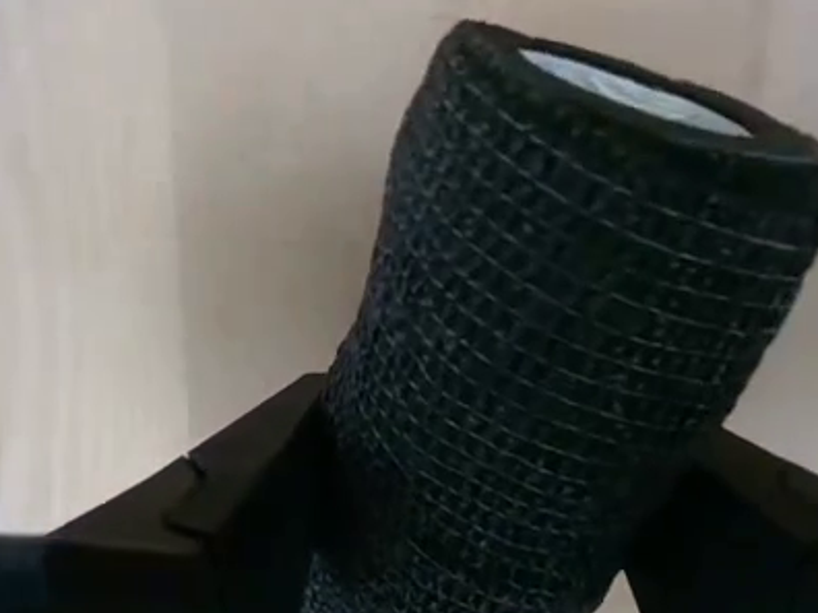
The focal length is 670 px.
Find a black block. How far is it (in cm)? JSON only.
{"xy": [577, 341], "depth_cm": 6.5}
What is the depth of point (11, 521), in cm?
15.1
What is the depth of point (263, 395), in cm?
13.1
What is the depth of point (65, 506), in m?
0.147
